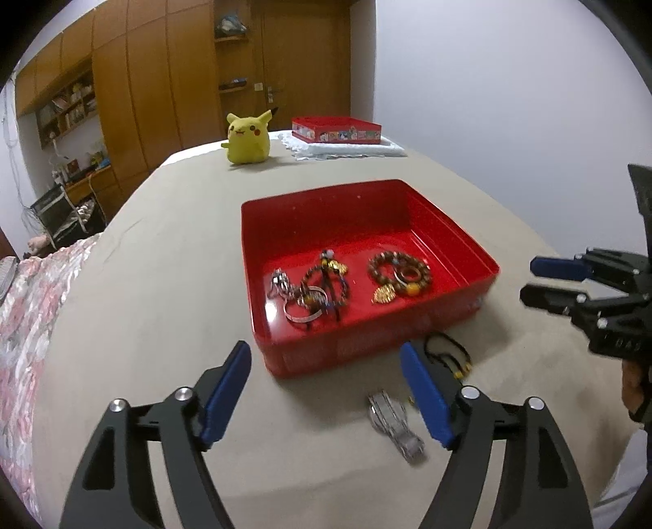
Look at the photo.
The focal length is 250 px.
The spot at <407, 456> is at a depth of 6.1 inches.
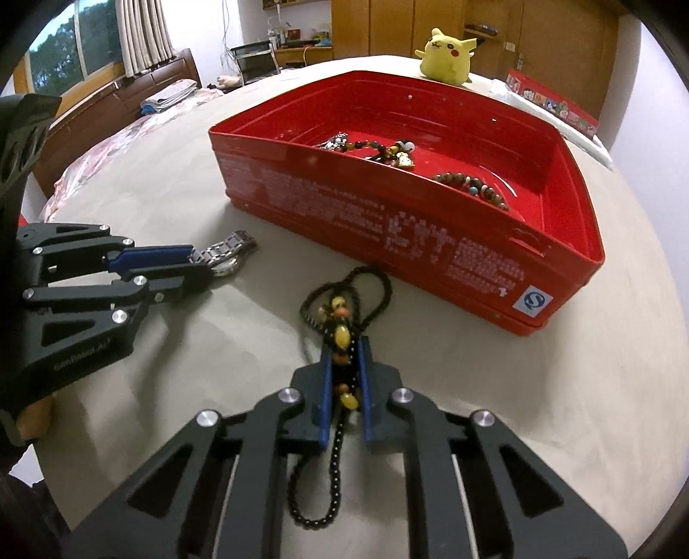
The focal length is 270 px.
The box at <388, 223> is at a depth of 4.9 inches.
